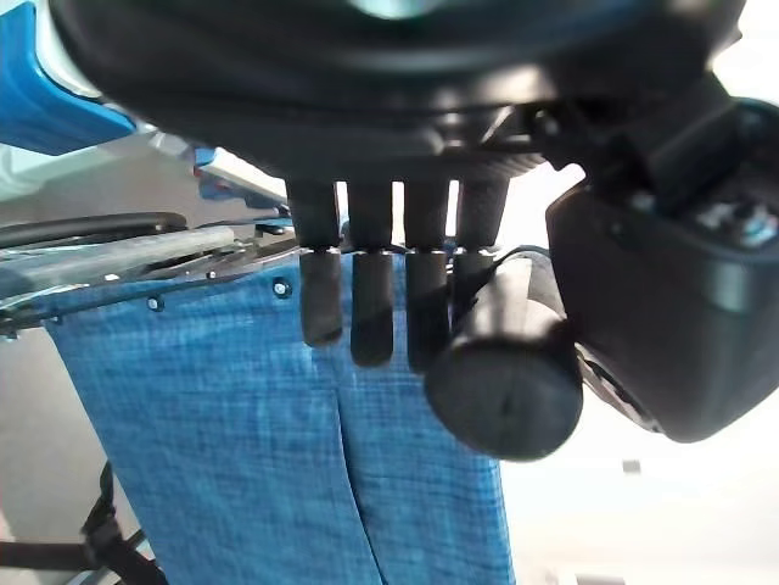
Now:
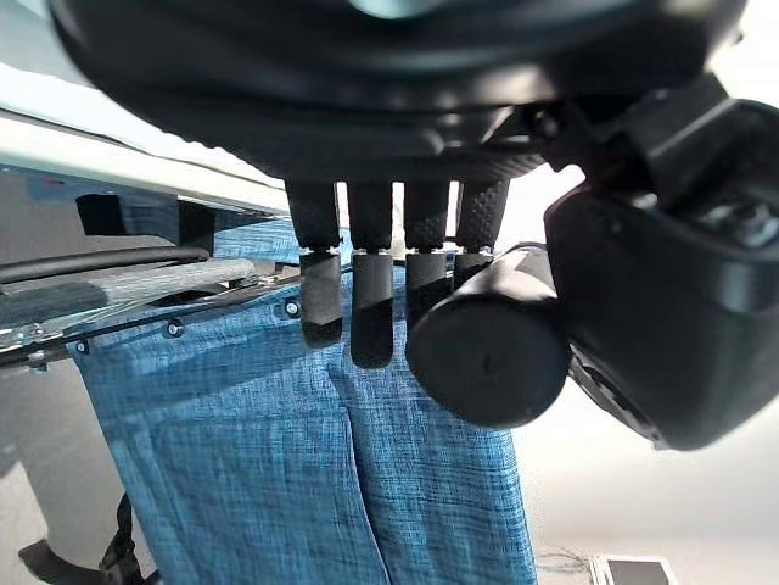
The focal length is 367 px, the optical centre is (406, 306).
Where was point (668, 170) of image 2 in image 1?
on the gripper
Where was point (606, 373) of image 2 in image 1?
on the gripper
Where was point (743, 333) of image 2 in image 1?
on the gripper
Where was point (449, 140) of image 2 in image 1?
on the gripper
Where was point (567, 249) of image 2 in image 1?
on the gripper
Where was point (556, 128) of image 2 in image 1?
on the gripper
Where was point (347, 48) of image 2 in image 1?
on the gripper
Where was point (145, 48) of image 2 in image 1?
on the gripper
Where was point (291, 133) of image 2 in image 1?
on the gripper
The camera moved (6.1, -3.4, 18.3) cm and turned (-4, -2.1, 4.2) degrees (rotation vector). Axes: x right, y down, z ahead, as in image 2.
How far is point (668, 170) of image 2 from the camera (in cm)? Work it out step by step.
Same point in image 1: it moves with the camera, so can't triangulate
Estimated depth ~ 5.6 cm
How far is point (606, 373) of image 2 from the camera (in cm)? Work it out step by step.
Same point in image 1: it moves with the camera, so can't triangulate
Estimated depth ~ 7.8 cm
